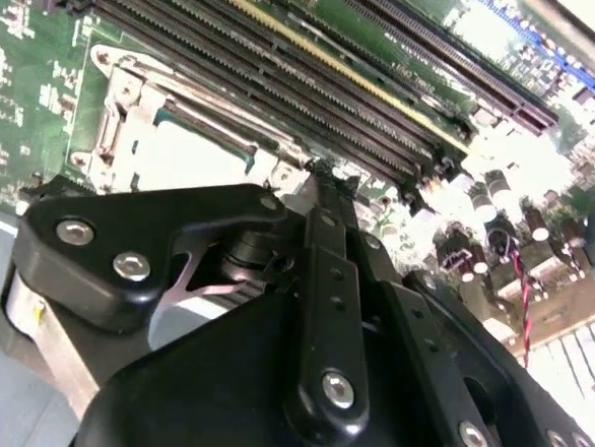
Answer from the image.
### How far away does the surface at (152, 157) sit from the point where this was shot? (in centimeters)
Somewhere near 16.9 centimetres.

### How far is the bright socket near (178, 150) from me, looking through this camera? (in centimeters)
The camera is 16.4 centimetres from the bright socket near (178, 150).

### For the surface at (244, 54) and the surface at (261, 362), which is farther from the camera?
The farther one is the surface at (244, 54).

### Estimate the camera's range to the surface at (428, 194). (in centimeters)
The surface at (428, 194) sits about 15.3 centimetres away.

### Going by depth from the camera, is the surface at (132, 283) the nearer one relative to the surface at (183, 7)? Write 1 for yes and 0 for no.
1

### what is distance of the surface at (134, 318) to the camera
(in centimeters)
7.1 centimetres, roughly.

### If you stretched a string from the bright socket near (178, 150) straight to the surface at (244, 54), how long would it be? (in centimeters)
Approximately 4.9 centimetres.

